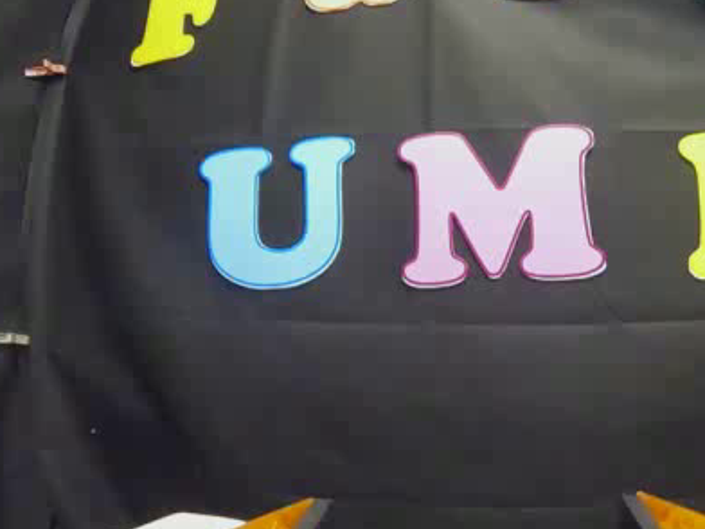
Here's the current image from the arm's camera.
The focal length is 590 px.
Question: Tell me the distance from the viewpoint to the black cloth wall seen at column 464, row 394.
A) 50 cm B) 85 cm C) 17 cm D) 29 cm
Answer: B)

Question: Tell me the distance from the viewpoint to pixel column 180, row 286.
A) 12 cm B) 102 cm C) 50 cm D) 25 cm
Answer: B)

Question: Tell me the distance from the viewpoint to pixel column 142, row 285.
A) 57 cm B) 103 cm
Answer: B)

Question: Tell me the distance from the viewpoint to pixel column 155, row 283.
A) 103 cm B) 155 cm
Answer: A)

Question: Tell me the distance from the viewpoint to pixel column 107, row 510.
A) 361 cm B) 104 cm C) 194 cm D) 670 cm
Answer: B)

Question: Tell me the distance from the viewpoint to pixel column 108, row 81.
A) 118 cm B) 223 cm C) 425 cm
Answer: A)

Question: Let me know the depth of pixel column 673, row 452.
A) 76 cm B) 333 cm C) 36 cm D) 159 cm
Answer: A)

